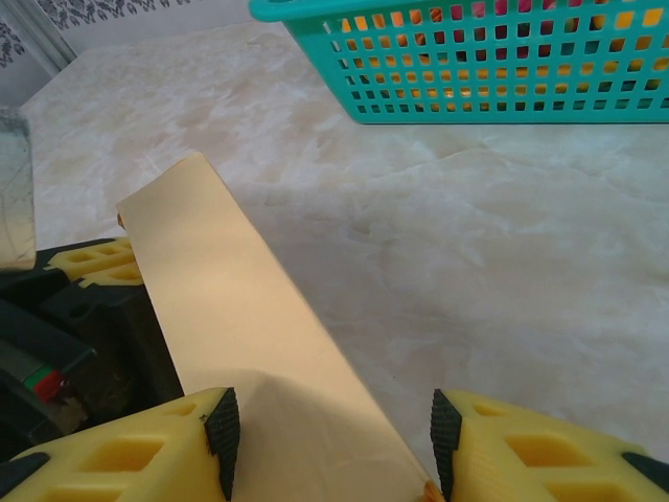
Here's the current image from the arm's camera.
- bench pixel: bench not visible
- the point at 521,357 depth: 182 mm
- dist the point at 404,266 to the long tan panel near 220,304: 133 mm
